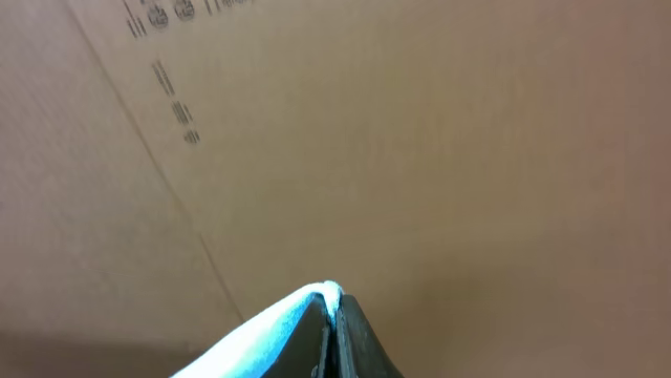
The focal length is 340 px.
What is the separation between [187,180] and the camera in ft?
1.170

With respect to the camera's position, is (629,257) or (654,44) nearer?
(654,44)

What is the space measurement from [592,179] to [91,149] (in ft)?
1.640

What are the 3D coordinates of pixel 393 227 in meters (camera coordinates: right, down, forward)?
(0.066, 0.043, 0.366)

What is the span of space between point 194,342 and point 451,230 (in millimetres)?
381

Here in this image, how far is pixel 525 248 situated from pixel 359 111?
237 mm

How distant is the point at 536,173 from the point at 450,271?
5.54 inches

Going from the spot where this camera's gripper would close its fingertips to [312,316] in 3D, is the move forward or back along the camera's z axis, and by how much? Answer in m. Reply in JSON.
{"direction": "back", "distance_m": 0.019}

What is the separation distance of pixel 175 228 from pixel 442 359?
0.388 m

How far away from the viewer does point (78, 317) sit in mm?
462

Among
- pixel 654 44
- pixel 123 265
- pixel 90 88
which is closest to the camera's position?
pixel 654 44

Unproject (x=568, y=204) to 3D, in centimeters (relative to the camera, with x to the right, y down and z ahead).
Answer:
(23.7, 1.7, 33.8)

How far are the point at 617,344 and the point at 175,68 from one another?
602mm

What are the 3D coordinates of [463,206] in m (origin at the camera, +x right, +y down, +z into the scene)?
(0.135, 0.019, 0.348)

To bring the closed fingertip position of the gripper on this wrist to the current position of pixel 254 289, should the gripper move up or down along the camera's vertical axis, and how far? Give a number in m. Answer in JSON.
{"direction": "down", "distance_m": 0.091}

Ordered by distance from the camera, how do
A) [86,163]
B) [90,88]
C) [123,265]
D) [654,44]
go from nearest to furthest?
1. [654,44]
2. [90,88]
3. [86,163]
4. [123,265]

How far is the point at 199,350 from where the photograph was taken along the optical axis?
1.580 feet

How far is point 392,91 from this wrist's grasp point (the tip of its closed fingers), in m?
0.243

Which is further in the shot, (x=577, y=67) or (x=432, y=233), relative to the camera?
(x=432, y=233)

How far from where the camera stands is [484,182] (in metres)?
0.334

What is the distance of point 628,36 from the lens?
0.265m

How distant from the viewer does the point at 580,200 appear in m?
0.335

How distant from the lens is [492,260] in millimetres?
378

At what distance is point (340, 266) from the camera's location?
396mm

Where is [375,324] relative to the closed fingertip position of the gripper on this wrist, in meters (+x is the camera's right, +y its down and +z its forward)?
(0.056, 0.142, 0.344)

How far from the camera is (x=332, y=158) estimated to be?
0.334 meters

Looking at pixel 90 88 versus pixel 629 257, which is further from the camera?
pixel 629 257
